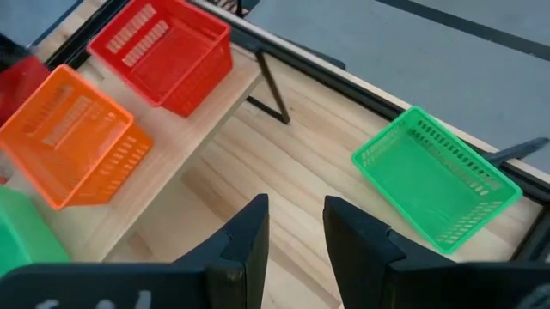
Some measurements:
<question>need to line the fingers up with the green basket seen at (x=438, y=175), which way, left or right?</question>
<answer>right</answer>
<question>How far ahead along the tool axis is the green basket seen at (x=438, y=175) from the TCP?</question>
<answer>roughly 25.5cm</answer>
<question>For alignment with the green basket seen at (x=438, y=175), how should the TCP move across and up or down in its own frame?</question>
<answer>22.0cm right, 10.5cm down</answer>
